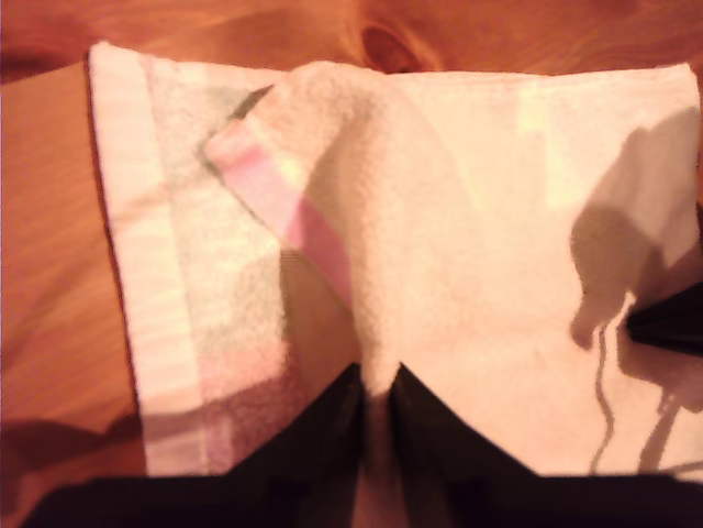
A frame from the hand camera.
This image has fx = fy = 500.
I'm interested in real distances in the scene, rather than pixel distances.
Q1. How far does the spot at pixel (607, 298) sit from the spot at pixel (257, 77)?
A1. Straight line: 16.6 cm.

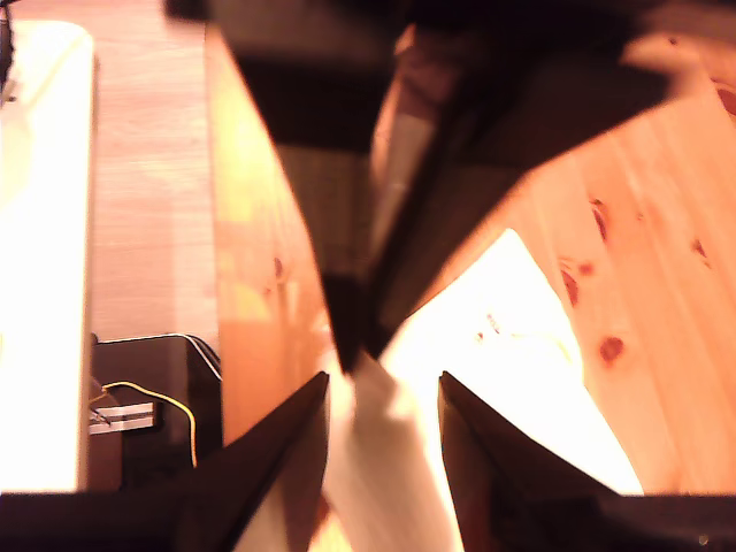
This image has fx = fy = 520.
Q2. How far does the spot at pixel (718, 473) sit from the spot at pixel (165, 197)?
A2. Straight line: 119.9 cm.

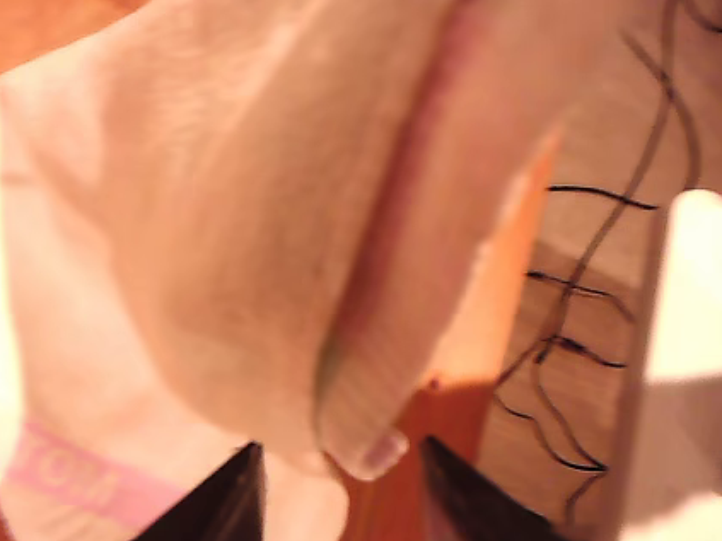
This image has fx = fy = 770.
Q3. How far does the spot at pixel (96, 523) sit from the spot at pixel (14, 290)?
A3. Straight line: 10.4 cm.

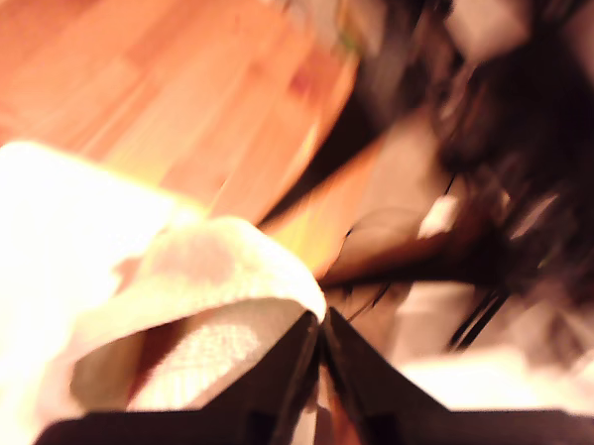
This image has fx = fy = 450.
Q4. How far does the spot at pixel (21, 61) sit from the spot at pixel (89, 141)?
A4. Straight line: 8.2 cm.

